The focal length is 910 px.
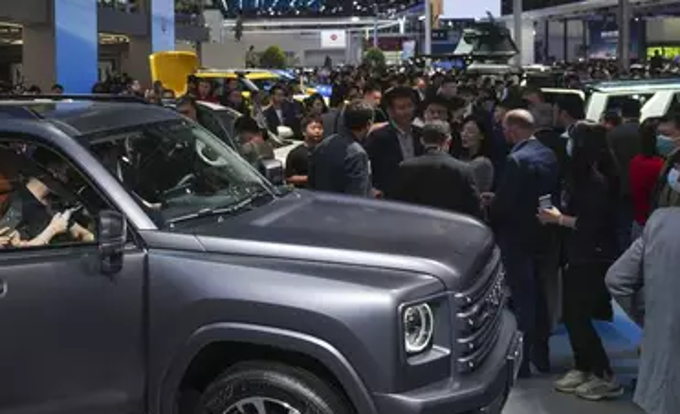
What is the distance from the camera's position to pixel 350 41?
6826 cm

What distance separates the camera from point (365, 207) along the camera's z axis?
496 centimetres

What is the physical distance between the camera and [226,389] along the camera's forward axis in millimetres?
4028

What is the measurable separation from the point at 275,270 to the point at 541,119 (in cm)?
416

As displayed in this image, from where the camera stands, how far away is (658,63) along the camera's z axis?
3120 cm

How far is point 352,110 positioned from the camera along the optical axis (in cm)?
660

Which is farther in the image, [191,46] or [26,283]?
[191,46]

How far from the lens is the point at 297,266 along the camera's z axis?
3.96 meters

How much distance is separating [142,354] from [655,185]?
168 inches

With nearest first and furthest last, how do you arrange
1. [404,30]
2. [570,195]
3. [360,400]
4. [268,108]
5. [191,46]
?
[360,400] < [570,195] < [268,108] < [191,46] < [404,30]

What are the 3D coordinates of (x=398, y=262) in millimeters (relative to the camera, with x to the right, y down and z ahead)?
(253, 240, 3976)

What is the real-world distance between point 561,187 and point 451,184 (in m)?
1.17

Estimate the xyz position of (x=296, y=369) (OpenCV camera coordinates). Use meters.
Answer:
(-0.19, 0.70, 3.97)

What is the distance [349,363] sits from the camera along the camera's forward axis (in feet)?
12.5

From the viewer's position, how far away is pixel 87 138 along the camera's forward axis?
14.3 feet

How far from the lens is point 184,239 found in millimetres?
4113

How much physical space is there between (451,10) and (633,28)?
25.5 metres

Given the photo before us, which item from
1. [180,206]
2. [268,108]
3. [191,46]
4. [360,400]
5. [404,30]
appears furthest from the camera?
[404,30]

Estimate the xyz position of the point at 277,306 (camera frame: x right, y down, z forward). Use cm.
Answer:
(-26, 42, 387)

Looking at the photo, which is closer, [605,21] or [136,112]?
[136,112]

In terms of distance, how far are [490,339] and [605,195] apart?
191 centimetres

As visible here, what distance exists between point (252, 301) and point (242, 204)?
3.29 ft

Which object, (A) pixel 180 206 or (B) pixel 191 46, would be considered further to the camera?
(B) pixel 191 46
